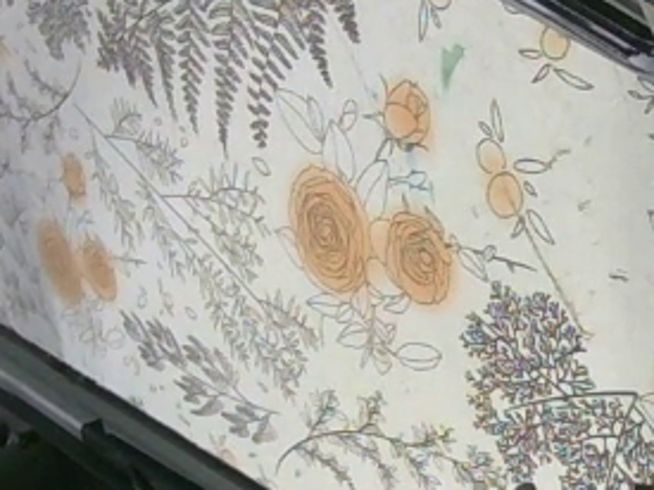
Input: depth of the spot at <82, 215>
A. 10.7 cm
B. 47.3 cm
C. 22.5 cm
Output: B
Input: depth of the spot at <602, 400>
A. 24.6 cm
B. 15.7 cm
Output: A
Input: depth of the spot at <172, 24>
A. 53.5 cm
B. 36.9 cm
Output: B
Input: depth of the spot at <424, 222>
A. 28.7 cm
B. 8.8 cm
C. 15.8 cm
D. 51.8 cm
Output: A
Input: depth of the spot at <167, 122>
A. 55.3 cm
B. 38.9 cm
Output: B
